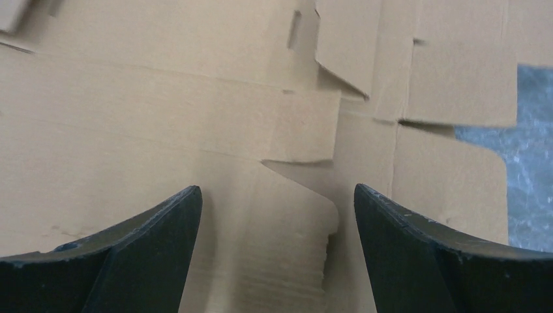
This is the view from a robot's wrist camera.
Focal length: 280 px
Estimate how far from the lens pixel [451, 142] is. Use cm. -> 16.2 cm
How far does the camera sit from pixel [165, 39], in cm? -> 19.2 cm
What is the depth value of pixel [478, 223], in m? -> 0.144 m
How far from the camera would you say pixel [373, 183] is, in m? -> 0.160 m
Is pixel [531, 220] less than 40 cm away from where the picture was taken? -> Yes
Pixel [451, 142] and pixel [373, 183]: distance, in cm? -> 5.2 cm
